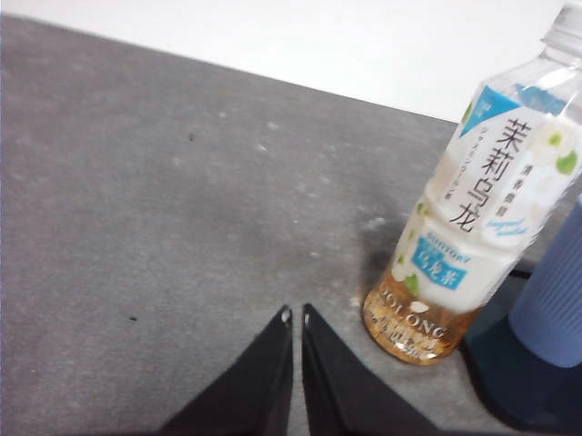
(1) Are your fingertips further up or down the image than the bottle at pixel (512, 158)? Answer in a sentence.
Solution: In the image, the fingertips appear further down.
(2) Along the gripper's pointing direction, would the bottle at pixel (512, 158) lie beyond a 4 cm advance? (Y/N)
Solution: Y
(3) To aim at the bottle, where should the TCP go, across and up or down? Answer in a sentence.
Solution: It needs 9.9 cm right and 3.0 cm up.
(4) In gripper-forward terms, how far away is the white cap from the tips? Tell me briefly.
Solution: 9.4 cm in the pointing direction.
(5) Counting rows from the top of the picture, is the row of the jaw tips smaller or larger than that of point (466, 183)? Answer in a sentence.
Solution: The row number is larger for the jaw tips.
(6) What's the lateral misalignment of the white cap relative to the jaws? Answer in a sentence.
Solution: I'd say 11.7 cm right.
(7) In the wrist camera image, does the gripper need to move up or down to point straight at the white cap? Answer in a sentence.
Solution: Head up to aim at the white cap.
